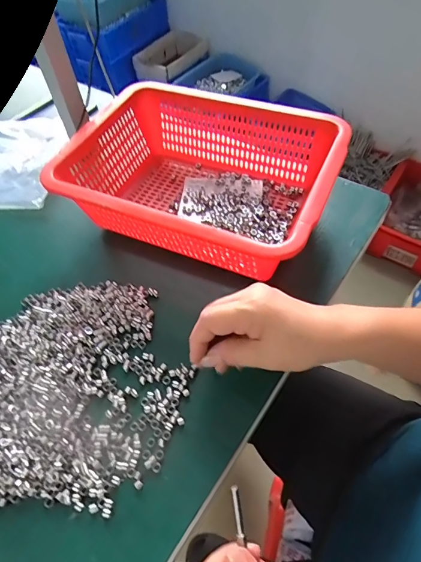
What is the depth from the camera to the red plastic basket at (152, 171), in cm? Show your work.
Edges: (75, 133), (320, 218)
True size across the line of sight ≈ 31.5 cm
Size in pixels = √((320 - 75)² + (218 - 133)²) = 259 px
Focal length ≈ 370 px
Distance from the camera = focal length × true size / size in pixels = 370 × 31.5 / 259 = 45.0 cm
